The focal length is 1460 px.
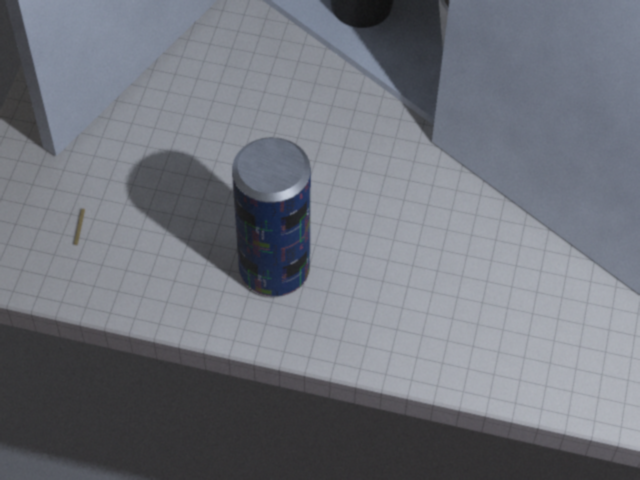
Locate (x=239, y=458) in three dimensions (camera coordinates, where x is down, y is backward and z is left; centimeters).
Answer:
(25.2, -167.8, 9.3)

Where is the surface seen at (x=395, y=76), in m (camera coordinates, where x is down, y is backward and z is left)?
(-0.132, -1.178, -0.061)

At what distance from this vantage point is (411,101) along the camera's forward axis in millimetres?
1164

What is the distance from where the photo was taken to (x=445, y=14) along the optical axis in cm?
111.3

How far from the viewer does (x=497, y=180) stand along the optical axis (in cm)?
111.7

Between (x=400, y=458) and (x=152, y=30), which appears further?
(x=400, y=458)

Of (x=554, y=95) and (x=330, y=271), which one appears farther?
(x=330, y=271)

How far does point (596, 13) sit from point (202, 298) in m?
0.359

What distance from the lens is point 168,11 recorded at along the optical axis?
1.167m

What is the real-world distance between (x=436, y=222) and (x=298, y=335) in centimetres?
14.4

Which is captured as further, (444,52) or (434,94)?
(434,94)

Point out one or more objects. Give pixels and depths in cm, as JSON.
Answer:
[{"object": "can", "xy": [272, 215], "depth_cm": 97.9}]

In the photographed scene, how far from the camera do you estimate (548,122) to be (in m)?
1.019

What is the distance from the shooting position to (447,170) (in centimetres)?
113.8

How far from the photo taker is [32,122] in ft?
3.804

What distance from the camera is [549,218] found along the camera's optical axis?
109.8cm

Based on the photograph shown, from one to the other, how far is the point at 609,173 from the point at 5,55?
1.190 metres

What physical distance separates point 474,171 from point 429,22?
0.151 meters
